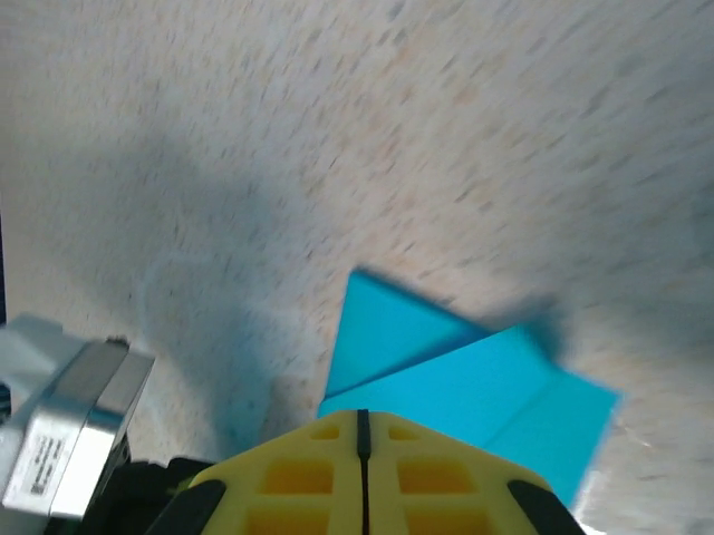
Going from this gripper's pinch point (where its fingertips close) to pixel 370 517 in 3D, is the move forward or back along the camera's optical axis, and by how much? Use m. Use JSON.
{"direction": "back", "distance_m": 0.039}

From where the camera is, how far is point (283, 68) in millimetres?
180

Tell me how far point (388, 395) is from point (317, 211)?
0.248 feet

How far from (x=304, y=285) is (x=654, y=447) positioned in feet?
0.421

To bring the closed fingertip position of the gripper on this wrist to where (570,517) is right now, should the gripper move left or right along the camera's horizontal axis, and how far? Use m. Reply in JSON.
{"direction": "right", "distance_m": 0.025}

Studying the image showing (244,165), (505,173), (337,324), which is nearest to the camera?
(505,173)

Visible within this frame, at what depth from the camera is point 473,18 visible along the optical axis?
4.93 inches

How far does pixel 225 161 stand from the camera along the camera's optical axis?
0.697ft

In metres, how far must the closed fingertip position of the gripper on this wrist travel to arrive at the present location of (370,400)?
0.072

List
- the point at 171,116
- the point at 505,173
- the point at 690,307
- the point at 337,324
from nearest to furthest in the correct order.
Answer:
the point at 690,307, the point at 505,173, the point at 337,324, the point at 171,116

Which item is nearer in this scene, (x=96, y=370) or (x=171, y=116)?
(x=96, y=370)

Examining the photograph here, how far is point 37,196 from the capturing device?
0.436 metres

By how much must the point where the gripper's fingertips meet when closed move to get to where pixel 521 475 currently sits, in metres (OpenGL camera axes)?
(0.023, 0.004, 0.029)

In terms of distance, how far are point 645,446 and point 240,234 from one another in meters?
0.175

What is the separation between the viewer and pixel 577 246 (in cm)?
11.3

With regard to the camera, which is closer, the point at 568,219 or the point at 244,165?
the point at 568,219

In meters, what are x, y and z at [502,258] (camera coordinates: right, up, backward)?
(0.042, 0.004, -0.126)

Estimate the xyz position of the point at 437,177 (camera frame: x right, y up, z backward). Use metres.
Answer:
(0.025, 0.030, -0.137)

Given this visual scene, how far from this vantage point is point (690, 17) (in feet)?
0.308

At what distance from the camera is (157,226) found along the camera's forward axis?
0.872ft

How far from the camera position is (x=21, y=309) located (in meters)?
0.518

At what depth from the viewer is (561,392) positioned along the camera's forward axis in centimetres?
11.8

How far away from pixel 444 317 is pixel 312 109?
0.096m

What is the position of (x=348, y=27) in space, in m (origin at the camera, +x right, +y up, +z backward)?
(-0.004, 0.088, -0.156)

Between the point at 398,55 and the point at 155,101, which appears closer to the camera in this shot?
the point at 398,55

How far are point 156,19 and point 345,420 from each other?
0.262 m

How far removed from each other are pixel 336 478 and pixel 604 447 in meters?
0.084
